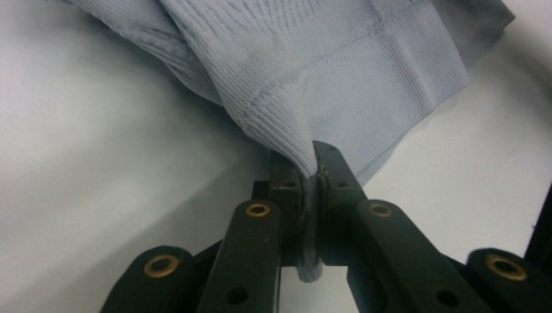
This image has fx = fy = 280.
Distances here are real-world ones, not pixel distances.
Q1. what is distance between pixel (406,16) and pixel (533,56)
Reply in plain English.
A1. Taking depth into account, pixel (406,16) and pixel (533,56) are 0.173 m apart.

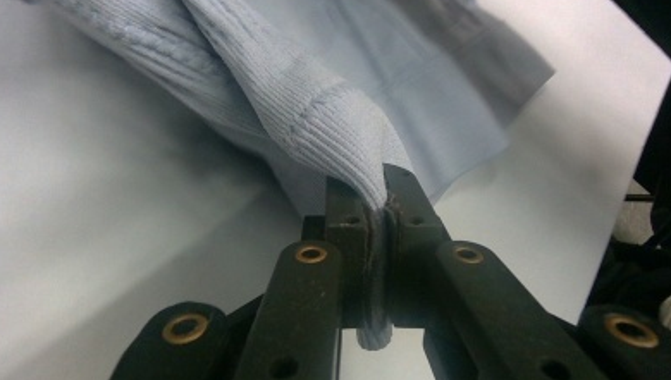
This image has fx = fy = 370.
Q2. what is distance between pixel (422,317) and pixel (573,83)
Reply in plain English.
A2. Taking depth into account, pixel (422,317) and pixel (573,83) are 0.307 m apart.

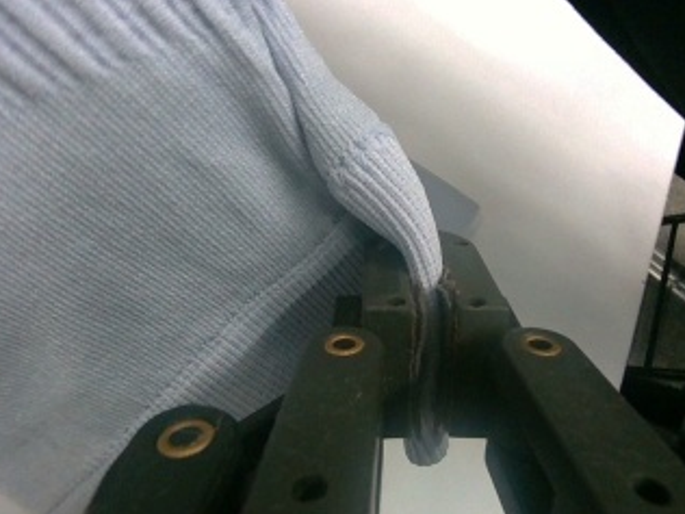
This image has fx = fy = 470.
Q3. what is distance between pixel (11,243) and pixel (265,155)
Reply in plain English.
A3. Taking depth into account, pixel (11,243) and pixel (265,155) are 0.057 m apart.

